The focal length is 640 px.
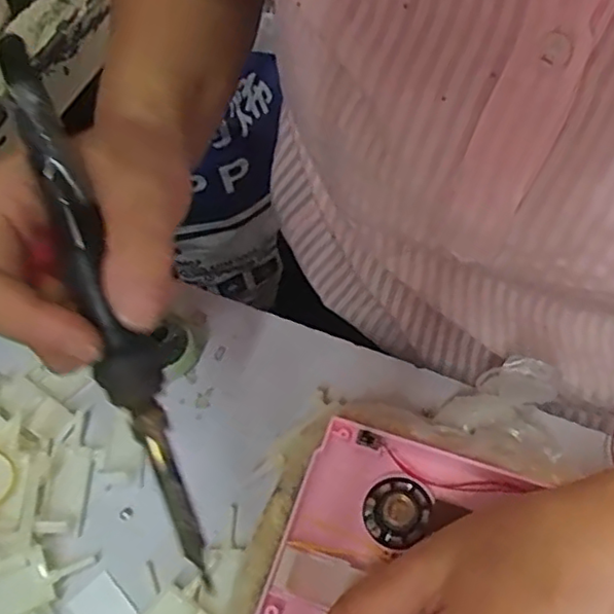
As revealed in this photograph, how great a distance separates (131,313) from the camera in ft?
0.682

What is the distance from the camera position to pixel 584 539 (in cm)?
19.2

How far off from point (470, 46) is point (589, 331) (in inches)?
7.05

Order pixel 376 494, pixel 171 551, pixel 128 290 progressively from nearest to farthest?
pixel 128 290
pixel 376 494
pixel 171 551

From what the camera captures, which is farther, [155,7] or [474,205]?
[155,7]

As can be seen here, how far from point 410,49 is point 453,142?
0.122 ft

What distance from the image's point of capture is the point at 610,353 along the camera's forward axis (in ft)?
1.102

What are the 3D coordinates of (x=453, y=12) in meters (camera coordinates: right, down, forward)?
(0.052, -0.105, 0.229)

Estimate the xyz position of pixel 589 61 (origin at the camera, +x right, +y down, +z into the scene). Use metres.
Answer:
(0.094, -0.082, 0.210)

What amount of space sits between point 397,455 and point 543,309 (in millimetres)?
125

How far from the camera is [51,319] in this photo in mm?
203

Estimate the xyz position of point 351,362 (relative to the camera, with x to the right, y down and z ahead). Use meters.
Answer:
(0.023, 0.029, 0.332)

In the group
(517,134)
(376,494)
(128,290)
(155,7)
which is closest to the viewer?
(128,290)

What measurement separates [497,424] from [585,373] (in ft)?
0.259

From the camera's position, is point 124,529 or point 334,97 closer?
point 334,97

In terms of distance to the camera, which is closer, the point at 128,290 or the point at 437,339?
the point at 128,290

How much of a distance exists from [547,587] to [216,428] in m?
0.186

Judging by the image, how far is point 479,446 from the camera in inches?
10.73

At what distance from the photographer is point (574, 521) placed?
197 mm

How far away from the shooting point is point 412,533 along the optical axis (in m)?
0.258

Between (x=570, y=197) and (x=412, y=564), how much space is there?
0.447 feet

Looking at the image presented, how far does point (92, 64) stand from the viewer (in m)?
0.496

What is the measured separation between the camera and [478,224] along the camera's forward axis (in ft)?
0.824
